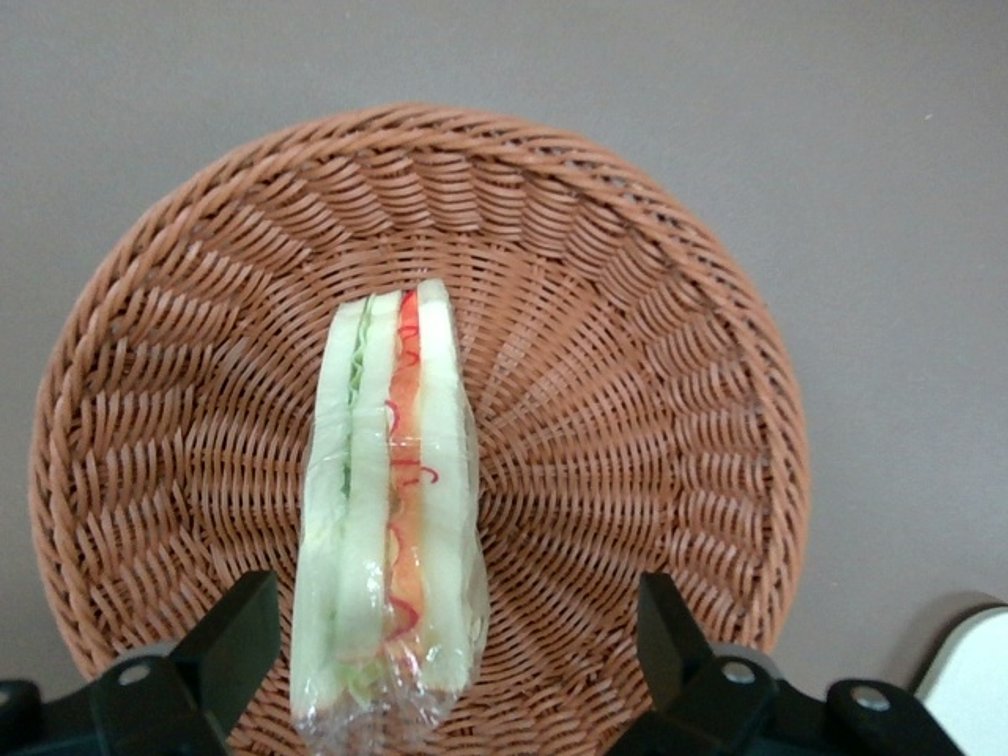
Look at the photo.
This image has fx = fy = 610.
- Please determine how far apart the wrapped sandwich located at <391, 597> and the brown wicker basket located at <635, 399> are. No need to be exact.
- 0.15 m
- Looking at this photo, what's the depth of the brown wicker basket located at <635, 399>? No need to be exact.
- 0.27 m
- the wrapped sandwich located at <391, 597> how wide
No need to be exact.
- 0.05 m
